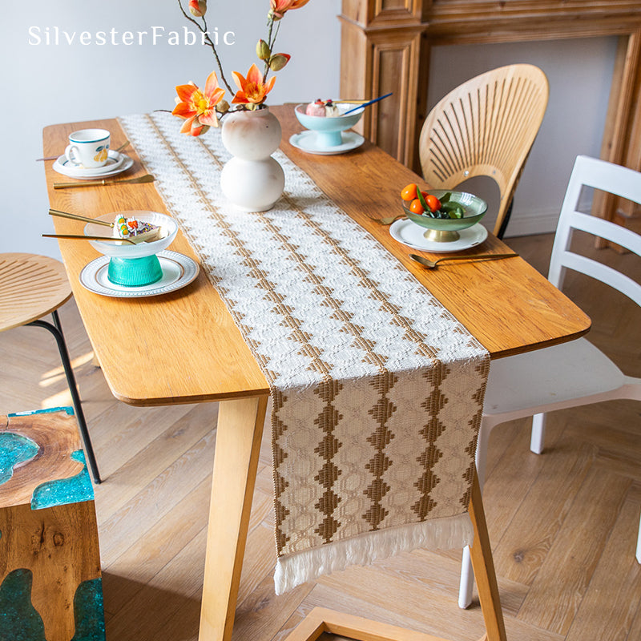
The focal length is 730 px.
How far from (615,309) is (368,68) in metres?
1.24

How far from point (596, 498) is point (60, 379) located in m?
1.57

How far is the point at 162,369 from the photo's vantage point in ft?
3.28

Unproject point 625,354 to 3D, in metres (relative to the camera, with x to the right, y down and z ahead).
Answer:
(1.00, 0.11, 2.40)

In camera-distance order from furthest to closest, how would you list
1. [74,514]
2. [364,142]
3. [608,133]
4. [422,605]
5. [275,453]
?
[608,133] > [364,142] > [422,605] > [74,514] > [275,453]

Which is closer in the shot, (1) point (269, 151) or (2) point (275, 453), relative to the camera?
(2) point (275, 453)

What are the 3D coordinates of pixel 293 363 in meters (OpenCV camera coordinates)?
(-0.04, 0.06, 1.02)

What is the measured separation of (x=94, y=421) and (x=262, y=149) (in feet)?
3.45

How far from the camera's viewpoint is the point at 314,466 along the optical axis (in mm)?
1088

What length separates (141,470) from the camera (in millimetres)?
1899

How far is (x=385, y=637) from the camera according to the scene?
57.4 inches

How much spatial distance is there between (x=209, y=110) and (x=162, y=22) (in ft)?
4.62

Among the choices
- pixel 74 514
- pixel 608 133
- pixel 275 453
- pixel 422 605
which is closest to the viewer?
pixel 275 453

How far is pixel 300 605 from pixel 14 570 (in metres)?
0.59

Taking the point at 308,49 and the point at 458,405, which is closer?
the point at 458,405

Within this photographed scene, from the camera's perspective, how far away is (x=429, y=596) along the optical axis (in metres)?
1.59

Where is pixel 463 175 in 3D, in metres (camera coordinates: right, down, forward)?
(0.39, -0.40, 1.99)

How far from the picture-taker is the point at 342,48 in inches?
106

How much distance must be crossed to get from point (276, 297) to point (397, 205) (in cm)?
48

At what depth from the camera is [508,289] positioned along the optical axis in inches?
47.9

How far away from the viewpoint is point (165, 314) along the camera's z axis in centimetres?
114

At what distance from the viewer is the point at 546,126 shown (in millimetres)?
3100

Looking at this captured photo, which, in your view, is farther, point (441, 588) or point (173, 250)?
point (441, 588)
